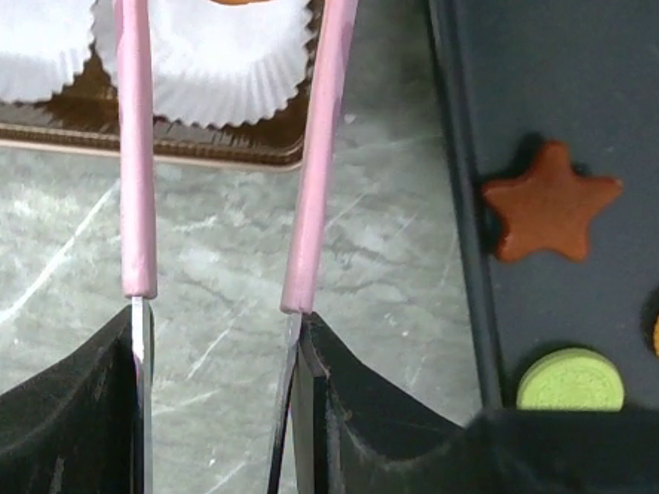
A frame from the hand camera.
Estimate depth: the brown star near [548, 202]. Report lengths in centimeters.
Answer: That's 25.6 centimeters.
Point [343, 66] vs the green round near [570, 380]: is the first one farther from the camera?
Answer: Nope
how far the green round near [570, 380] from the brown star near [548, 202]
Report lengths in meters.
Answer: Looks like 0.082 meters.
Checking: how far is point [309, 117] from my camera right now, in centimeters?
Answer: About 12.7 centimeters from the camera.
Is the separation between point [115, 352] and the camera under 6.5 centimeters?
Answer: Nope
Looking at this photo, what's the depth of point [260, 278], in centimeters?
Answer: Point [260, 278] sits about 27.0 centimeters away.
